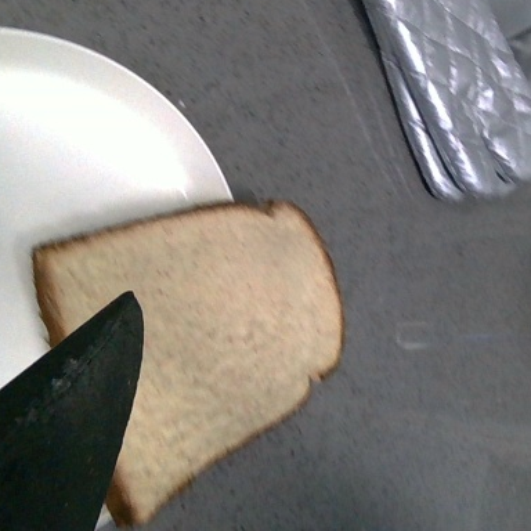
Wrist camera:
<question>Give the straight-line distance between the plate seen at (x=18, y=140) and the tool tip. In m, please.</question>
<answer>0.176 m</answer>
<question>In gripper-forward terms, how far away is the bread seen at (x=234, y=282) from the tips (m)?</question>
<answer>0.123 m</answer>
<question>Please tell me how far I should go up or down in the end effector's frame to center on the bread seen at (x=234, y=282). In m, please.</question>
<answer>down: 0.089 m</answer>
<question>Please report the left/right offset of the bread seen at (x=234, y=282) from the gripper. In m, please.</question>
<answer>left: 0.047 m</answer>
